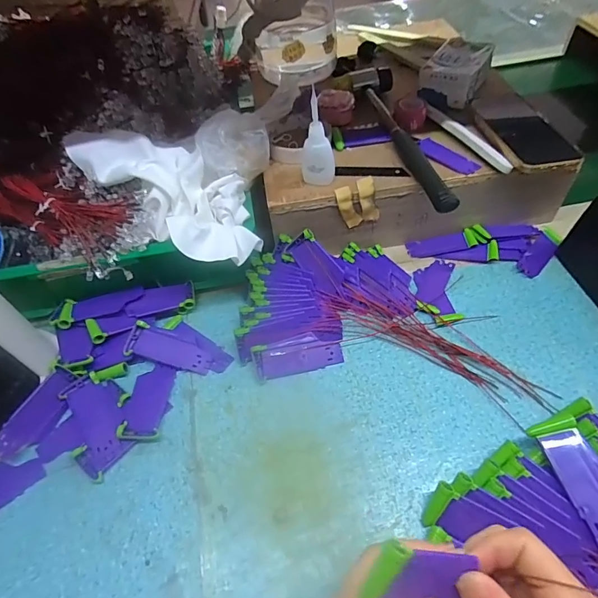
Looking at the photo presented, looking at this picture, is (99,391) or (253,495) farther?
(99,391)

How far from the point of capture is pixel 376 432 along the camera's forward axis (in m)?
0.364

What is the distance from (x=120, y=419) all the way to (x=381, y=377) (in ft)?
0.830

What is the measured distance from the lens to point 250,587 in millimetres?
301

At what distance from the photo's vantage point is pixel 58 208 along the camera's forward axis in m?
0.412

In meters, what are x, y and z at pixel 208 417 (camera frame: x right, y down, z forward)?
(-0.086, 0.113, 0.384)

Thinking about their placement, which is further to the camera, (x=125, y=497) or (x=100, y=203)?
(x=100, y=203)

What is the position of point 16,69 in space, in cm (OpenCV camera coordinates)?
(-37.2, -30.2, 52.9)

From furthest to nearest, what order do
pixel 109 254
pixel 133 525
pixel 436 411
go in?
pixel 109 254 → pixel 436 411 → pixel 133 525

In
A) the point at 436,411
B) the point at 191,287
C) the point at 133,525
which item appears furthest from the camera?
the point at 191,287

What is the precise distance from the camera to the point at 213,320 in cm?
45.4

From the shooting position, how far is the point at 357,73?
1.776 ft

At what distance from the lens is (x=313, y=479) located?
344mm

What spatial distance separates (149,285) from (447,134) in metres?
0.396

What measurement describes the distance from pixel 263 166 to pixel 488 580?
411 mm

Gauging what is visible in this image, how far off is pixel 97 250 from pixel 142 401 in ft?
0.535

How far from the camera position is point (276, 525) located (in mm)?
323

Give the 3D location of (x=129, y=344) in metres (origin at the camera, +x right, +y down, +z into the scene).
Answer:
(-0.175, 0.047, 0.415)

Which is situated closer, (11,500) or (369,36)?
(11,500)

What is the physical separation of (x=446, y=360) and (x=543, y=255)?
0.191 meters

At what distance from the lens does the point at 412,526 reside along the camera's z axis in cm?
31.7

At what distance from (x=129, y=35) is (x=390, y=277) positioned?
0.417 metres

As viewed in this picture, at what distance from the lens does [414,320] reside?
1.400ft
